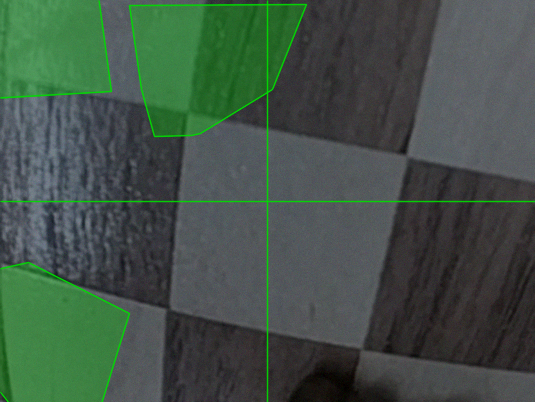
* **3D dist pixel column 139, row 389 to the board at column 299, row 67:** 59 millimetres
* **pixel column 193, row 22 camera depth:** 76 millimetres
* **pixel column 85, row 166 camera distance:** 86 millimetres
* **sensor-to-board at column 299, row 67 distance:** 76 millimetres
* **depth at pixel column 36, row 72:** 82 millimetres
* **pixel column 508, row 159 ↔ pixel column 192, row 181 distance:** 43 millimetres
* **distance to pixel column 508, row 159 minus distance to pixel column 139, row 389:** -23 millimetres
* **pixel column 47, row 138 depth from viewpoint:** 86 millimetres
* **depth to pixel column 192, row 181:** 84 millimetres
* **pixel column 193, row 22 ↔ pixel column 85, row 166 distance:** 26 millimetres
